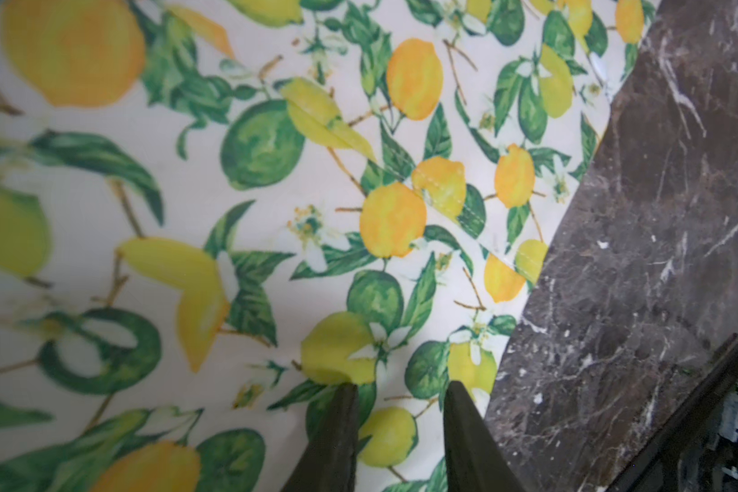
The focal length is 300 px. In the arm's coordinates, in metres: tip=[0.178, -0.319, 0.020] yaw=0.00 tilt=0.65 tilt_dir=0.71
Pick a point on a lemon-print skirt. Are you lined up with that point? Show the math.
Lemon-print skirt: at (280, 152)
Going straight down, the gripper lands at: (389, 389)
Error right in the image ~ -0.032 m
Error up in the image ~ 0.070 m
Image right, in the arm's axes = (cos(yaw), sin(yaw)) = (cos(0.00), sin(0.00)) = (1.000, 0.000)
Image up, in the arm's axes = (-sin(yaw), cos(yaw)) = (0.000, 1.000)
Move = error right * image right + error up * image up = -0.032 * (1.000, 0.000) + 0.070 * (0.000, 1.000) = (-0.032, 0.070) m
Target = tip + move = (0.178, -0.319) + (-0.032, 0.070) = (0.146, -0.249) m
Distance to move = sqrt((-0.032)**2 + 0.070**2) = 0.077 m
Lined up (within 0.02 m)? 0.077 >= 0.02, so no
